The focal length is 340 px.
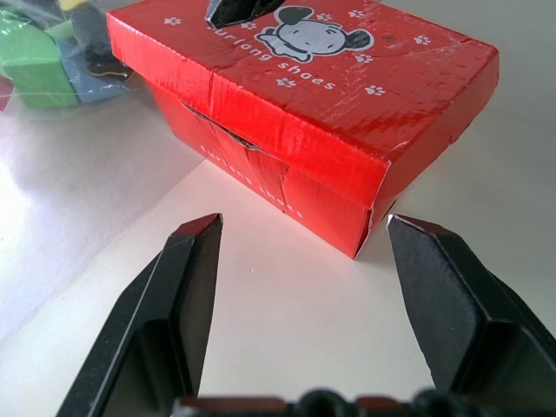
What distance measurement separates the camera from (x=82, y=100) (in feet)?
1.071

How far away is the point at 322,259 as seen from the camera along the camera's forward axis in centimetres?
23.3

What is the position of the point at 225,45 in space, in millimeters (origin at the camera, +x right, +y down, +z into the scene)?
(-31, -95, 197)

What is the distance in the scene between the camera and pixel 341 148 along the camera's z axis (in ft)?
0.497

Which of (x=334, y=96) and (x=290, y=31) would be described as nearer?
(x=334, y=96)

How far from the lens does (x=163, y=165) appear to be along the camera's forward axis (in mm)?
293

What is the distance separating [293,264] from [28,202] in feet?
0.766

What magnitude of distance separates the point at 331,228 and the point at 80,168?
0.230 metres

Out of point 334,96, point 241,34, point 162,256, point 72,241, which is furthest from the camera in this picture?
point 72,241

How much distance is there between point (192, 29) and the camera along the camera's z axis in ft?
0.682

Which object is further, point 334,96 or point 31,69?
point 31,69

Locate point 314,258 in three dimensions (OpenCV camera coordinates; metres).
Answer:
(0.025, 0.033, 0.235)

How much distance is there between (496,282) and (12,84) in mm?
392

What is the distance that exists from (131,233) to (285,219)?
0.119 meters

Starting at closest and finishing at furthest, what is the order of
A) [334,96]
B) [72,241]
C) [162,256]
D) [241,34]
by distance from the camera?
[162,256] < [334,96] < [241,34] < [72,241]

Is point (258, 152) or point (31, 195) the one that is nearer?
point (258, 152)

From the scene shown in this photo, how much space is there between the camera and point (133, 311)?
64mm

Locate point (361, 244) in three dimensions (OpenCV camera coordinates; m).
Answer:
(0.051, 0.021, 0.211)

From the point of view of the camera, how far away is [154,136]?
310mm

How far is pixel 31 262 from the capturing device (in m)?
0.259

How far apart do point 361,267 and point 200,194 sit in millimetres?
137

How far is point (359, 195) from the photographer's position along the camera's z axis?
158 millimetres

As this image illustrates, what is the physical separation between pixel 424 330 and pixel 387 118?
108mm
